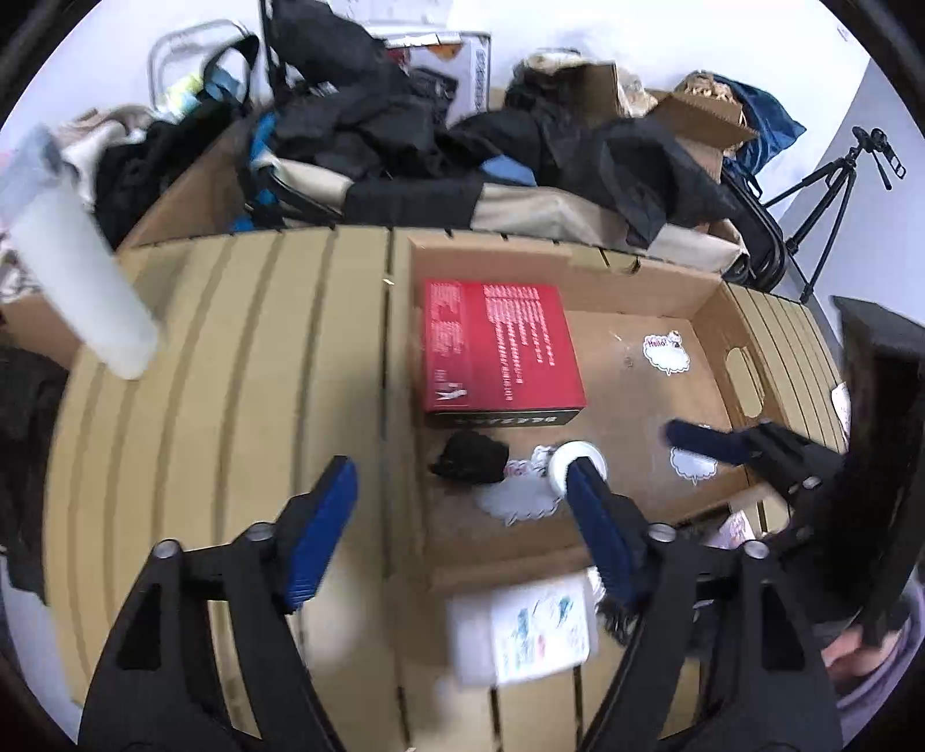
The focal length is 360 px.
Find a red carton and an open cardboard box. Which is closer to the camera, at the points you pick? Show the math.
Red carton: at (498, 347), depth: about 23.4 cm
Open cardboard box: at (578, 272), depth: about 27.0 cm
Compare the depths: 23.4 < 27.0
Closer to the camera: red carton
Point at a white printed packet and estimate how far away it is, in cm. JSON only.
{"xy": [521, 631], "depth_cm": 14.6}
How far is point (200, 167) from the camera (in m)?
0.37
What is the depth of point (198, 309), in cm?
25.7
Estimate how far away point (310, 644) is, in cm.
15.6
